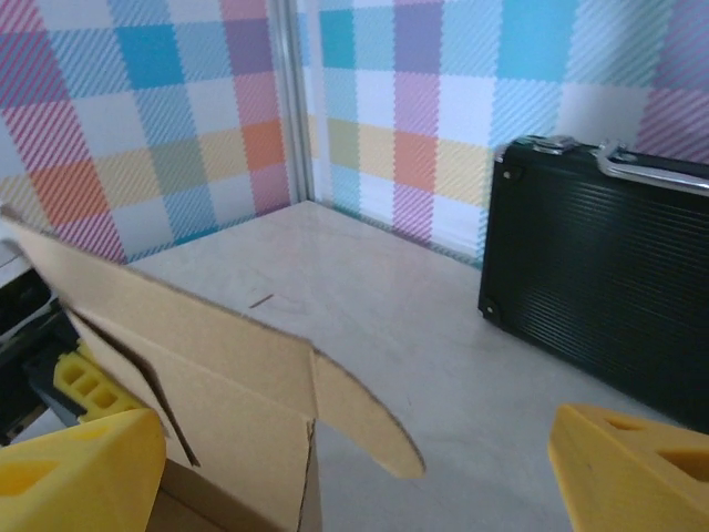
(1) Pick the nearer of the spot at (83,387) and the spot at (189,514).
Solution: the spot at (83,387)
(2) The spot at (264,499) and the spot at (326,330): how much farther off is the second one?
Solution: 29 cm
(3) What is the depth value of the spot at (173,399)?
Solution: 21 cm
